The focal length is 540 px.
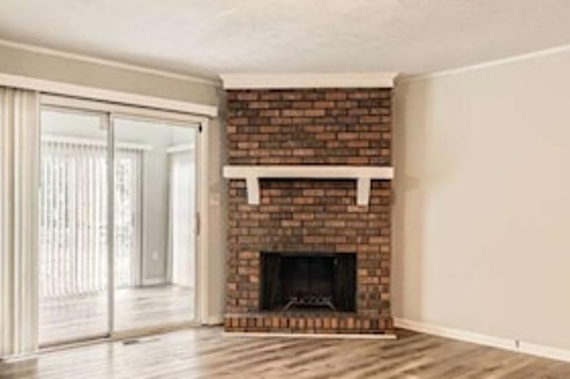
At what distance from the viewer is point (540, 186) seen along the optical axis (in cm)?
453

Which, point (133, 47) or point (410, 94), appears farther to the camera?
point (410, 94)

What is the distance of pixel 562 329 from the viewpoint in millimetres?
4313

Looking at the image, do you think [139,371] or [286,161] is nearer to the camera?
[139,371]

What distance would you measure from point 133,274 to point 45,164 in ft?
7.89

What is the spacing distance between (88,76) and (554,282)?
14.4ft

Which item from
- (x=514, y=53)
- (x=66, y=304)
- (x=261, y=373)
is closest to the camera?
(x=261, y=373)

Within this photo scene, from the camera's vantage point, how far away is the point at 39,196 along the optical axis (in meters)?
4.57

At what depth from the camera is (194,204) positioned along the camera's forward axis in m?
5.66

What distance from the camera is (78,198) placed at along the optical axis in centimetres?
539

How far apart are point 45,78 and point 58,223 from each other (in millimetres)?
1430

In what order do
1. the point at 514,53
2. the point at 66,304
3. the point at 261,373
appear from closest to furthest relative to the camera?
the point at 261,373, the point at 514,53, the point at 66,304

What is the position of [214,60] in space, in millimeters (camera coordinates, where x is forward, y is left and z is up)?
(4894, 622, 1149)

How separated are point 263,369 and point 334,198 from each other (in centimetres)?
204

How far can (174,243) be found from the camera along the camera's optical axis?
24.9ft

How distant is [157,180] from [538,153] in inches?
193

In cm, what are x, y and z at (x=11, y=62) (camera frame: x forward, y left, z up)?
(449, 222, 103)

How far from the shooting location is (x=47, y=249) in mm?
5222

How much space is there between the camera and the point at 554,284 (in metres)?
4.40

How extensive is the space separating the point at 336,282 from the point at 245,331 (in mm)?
1092

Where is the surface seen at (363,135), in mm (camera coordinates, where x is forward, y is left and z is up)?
(5371, -785, 527)

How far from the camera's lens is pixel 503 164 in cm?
480

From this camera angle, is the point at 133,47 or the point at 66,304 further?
the point at 66,304
